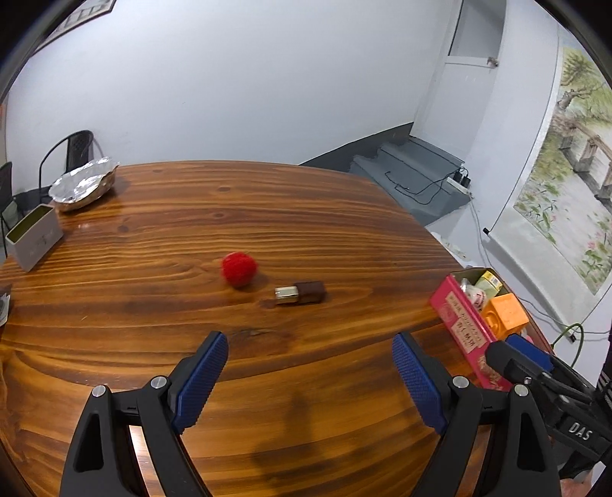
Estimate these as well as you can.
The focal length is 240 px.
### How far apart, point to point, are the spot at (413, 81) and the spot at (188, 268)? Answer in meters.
2.210

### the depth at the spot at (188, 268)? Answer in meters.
0.273

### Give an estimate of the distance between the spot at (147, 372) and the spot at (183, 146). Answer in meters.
1.810

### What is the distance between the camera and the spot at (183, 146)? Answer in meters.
1.419

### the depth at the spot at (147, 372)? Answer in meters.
0.164

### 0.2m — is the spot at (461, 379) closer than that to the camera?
yes

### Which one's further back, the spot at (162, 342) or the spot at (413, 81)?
spot at (413, 81)

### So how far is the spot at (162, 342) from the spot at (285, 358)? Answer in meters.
0.126

